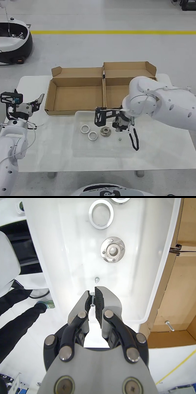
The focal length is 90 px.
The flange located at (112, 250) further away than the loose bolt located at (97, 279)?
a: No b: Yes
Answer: a: No
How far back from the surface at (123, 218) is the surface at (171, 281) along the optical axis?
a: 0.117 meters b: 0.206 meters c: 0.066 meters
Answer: c: 0.066 meters
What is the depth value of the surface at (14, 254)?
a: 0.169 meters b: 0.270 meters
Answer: b: 0.270 meters
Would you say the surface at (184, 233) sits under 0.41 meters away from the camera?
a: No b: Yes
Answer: b: Yes
